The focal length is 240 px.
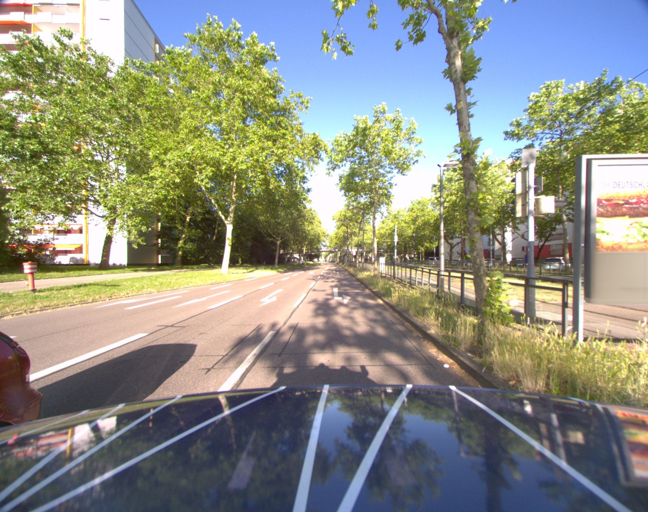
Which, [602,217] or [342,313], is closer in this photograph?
[602,217]

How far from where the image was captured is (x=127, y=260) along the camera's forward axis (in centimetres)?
3521

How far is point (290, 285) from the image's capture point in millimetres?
16600

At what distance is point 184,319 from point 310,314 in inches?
151

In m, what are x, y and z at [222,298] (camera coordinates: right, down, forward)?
(-4.88, 2.04, 11.69)

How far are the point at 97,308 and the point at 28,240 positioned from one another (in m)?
10.8

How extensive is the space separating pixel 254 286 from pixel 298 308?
902cm

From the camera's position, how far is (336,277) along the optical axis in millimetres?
21958

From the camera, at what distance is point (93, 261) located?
114ft

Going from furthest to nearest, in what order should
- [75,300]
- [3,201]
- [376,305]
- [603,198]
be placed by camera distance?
[3,201] > [75,300] > [376,305] > [603,198]

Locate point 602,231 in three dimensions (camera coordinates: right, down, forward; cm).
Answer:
(358, -31, 313)

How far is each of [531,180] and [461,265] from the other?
963 inches

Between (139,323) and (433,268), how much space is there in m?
28.8

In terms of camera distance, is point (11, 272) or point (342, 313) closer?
point (342, 313)

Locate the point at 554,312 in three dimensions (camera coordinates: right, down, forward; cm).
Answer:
(629, 154, 659)

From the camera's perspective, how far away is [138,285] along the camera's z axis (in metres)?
13.7

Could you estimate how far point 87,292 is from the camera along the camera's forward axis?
11.3 m

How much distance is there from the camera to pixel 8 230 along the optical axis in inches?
571

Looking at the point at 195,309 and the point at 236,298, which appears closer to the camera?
the point at 195,309

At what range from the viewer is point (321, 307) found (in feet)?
28.3

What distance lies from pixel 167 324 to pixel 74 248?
1551 inches

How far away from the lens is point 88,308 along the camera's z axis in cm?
951

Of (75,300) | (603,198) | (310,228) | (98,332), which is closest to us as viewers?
(603,198)
